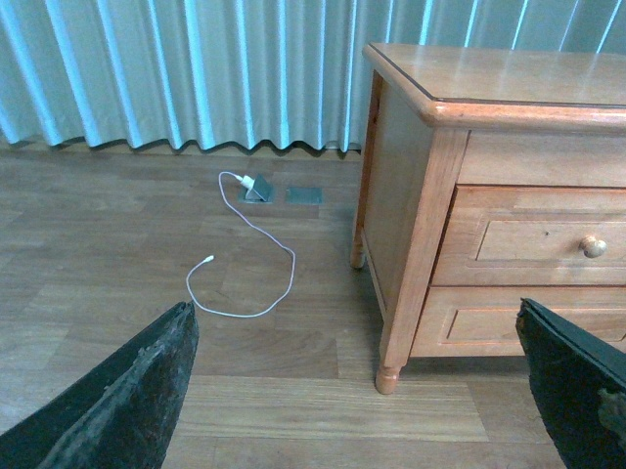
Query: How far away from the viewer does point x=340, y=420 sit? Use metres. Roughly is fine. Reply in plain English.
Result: Point x=340, y=420 lies at roughly 0.64 m from the camera.
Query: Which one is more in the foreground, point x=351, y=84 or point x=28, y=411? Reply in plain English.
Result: Measured from the camera, the closer of point x=351, y=84 and point x=28, y=411 is point x=28, y=411.
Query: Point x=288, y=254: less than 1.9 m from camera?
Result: Yep
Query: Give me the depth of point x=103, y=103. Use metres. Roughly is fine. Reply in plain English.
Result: Measured from the camera, point x=103, y=103 is 1.46 m away.
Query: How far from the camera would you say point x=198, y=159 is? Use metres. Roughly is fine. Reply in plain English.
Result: Relative to the camera, point x=198, y=159 sits at a depth of 1.52 m.
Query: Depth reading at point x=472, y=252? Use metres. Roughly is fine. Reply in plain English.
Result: The range from the camera to point x=472, y=252 is 0.48 m.
